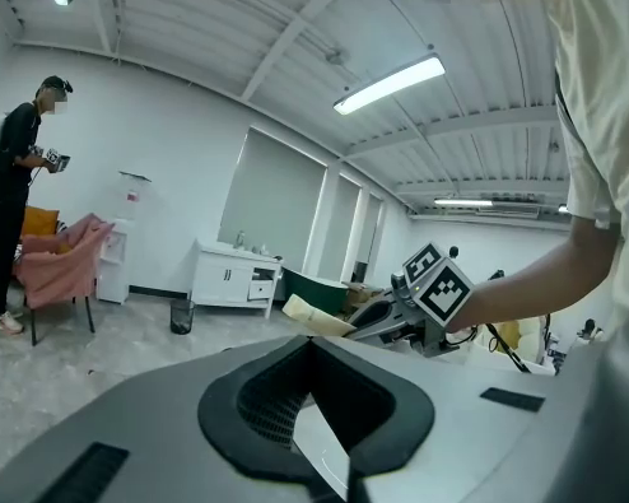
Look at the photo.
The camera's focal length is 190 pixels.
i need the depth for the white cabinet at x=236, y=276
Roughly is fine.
7 ft.
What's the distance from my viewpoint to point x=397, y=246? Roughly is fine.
17 ft.
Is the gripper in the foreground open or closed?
The gripper in the foreground appears to be open, with a gap between its jaws.
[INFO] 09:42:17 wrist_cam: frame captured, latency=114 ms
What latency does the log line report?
114 ms
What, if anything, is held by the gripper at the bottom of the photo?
No object is visibly held by the gripper at the bottom of the photo.
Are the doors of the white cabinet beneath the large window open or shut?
The cabinet doors are shut.
